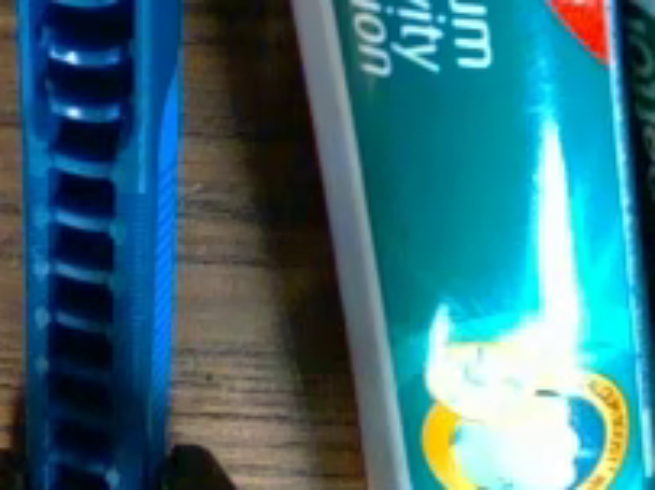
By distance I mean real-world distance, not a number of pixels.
pixel column 259, row 249 to pixel column 608, row 46 dist ... 3.7 cm
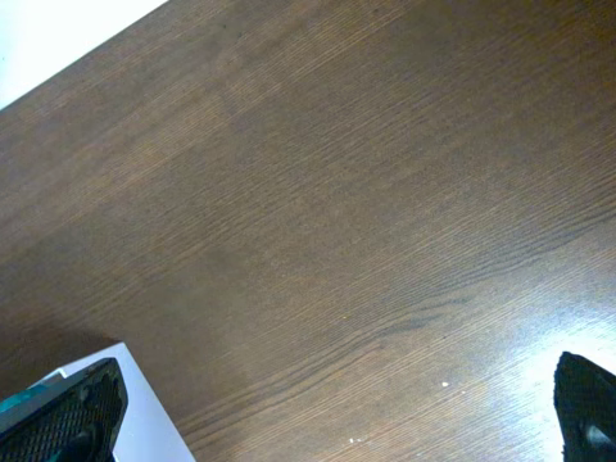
pixel column 307, row 397 to pixel column 172, row 164 dist ... 27.2 cm
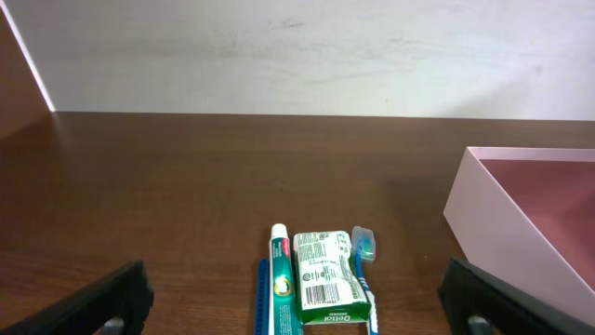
pixel column 97, row 212 to pixel column 163, row 26 dist ... 35.6 cm
